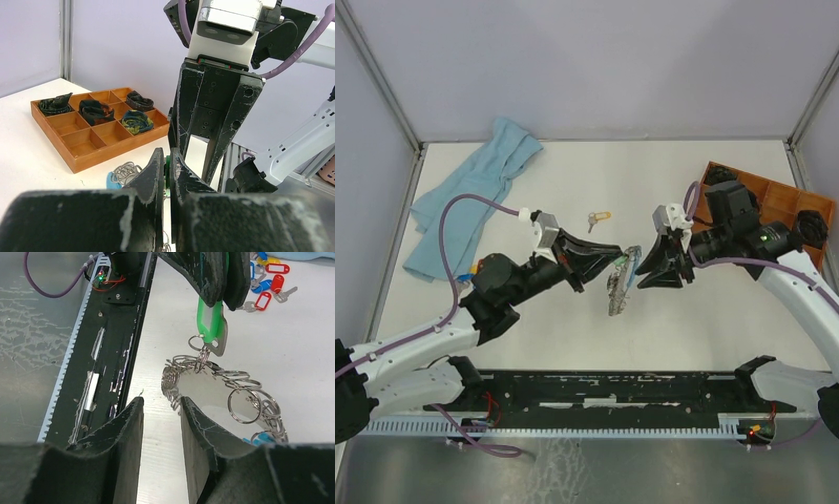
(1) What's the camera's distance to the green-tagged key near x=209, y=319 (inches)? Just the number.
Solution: 4.4
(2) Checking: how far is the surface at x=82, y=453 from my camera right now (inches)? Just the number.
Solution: 2.6
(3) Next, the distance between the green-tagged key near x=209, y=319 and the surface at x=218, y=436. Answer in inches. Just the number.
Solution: 2.2
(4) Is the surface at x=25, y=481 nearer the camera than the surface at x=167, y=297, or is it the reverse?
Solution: surface at x=25, y=481
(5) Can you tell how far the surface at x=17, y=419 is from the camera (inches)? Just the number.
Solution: 16.4
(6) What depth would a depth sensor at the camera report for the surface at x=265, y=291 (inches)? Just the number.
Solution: 18.5
